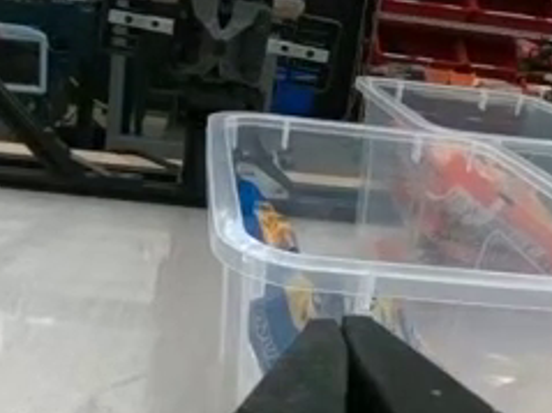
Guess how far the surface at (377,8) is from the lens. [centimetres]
428.3
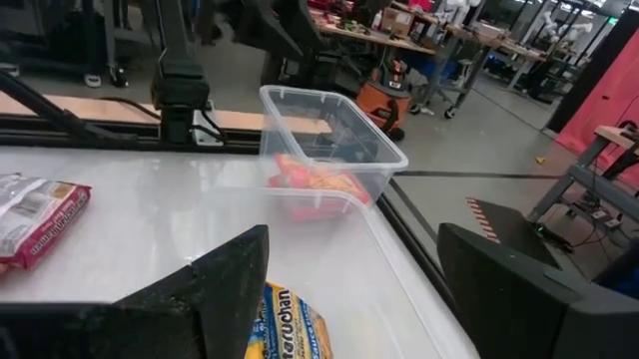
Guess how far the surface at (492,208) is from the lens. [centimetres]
245.1
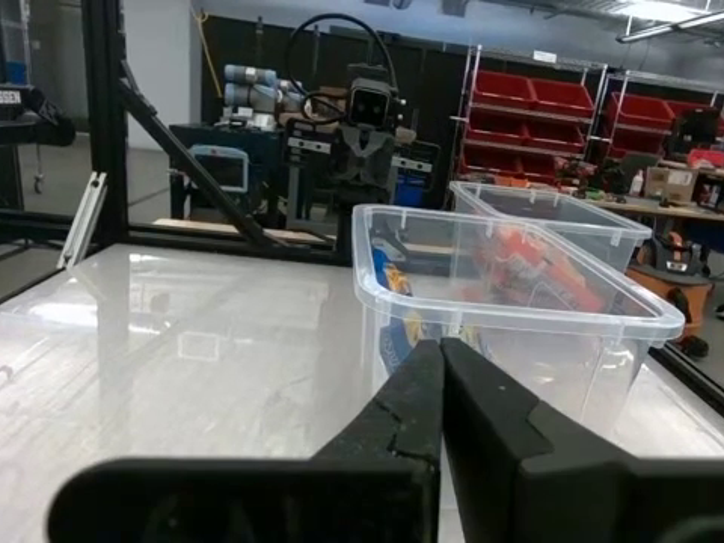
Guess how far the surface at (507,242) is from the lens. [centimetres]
47.9
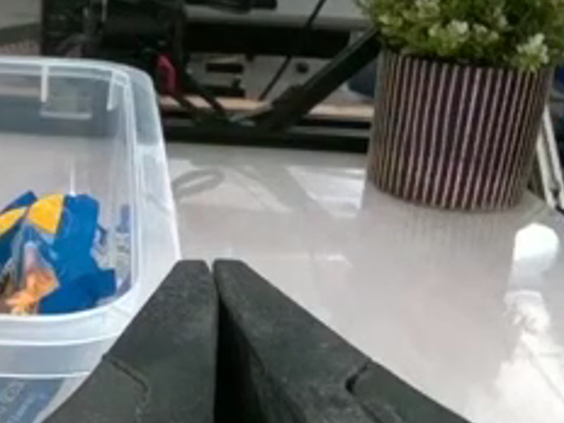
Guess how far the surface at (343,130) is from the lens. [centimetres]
80.6
